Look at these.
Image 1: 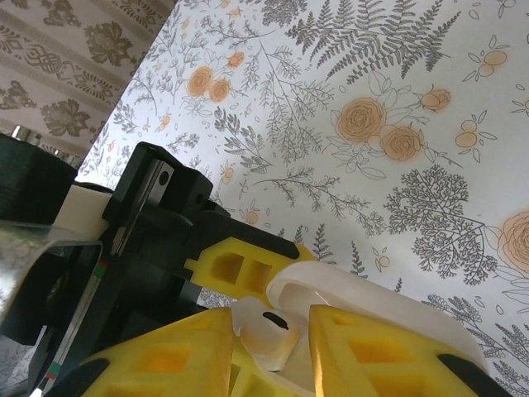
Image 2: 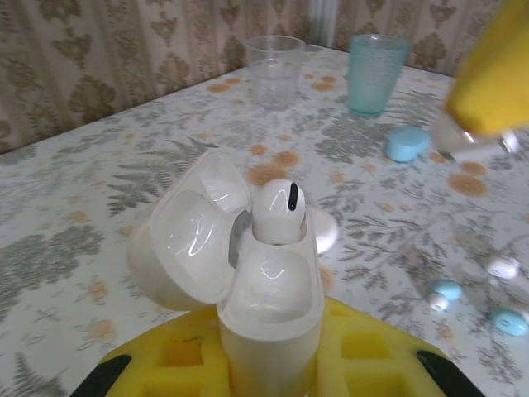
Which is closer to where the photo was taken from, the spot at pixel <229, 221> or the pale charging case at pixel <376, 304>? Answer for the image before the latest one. the pale charging case at pixel <376, 304>
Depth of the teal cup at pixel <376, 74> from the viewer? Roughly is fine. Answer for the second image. 43 centimetres
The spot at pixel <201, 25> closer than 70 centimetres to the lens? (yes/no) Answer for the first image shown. yes
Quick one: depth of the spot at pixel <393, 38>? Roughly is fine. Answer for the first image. 27 centimetres
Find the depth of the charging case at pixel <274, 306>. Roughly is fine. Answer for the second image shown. 6 centimetres
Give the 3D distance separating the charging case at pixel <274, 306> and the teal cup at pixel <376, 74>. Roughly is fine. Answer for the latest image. 44 centimetres
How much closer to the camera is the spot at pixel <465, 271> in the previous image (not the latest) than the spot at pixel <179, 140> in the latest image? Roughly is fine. 21 centimetres
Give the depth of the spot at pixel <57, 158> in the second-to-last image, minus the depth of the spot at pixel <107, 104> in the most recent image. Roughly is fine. -40 centimetres
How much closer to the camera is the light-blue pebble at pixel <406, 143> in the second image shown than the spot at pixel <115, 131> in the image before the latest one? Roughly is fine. 10 centimetres
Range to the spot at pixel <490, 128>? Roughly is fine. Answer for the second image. 10 centimetres
